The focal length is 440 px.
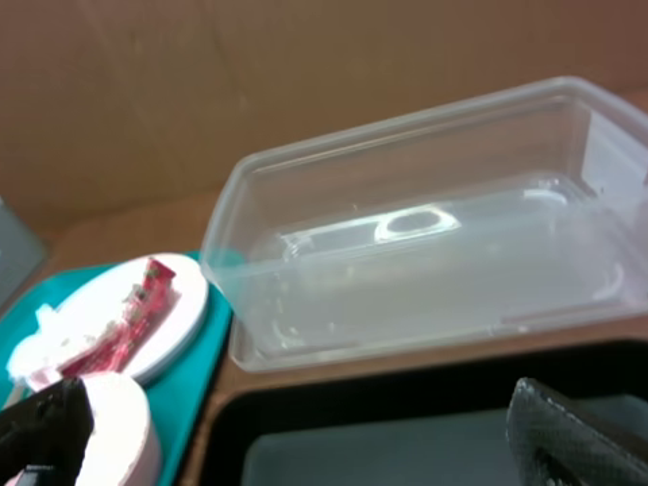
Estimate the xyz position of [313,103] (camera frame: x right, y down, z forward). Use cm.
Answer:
(-1.4, -18.6, 58.2)

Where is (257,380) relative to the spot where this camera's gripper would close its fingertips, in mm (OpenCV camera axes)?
(-48, 75, 252)

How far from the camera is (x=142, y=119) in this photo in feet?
1.962

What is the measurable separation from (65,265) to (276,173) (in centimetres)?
36.5

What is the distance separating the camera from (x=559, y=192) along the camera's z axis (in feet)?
1.386

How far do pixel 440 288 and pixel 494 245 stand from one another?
50 mm

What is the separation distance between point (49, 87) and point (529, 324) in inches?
25.16

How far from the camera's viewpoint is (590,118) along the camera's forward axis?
363 millimetres

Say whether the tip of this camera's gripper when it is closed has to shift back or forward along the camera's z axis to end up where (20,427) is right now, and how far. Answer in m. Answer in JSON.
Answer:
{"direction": "back", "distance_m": 0.026}

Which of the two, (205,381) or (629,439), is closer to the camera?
(629,439)

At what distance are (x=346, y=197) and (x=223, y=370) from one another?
8.42 inches

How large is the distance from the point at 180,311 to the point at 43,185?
16.61 inches

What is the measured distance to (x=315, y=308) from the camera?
12.40 inches

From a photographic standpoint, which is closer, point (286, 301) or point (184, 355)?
point (286, 301)

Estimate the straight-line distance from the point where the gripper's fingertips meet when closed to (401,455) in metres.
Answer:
0.204

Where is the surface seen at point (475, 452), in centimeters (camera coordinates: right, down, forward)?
(8.7, 12.1, 25.8)

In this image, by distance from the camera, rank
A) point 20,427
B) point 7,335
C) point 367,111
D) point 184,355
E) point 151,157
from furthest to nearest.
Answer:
point 151,157 > point 367,111 > point 7,335 > point 184,355 > point 20,427

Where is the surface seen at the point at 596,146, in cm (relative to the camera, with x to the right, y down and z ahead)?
(21.8, -7.8, 36.3)

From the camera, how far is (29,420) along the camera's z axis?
71 mm

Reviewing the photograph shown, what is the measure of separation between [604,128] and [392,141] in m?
0.168

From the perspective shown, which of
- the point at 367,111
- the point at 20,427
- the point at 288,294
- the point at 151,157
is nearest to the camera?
the point at 20,427

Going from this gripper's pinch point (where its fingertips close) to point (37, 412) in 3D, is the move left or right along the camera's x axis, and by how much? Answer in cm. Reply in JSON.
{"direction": "left", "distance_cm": 4.4}

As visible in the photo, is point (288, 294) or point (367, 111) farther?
point (367, 111)

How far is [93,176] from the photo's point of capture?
2.155 feet

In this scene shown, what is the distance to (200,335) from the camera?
1.304 feet

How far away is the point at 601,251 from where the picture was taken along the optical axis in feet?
0.923

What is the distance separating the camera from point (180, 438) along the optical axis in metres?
0.301
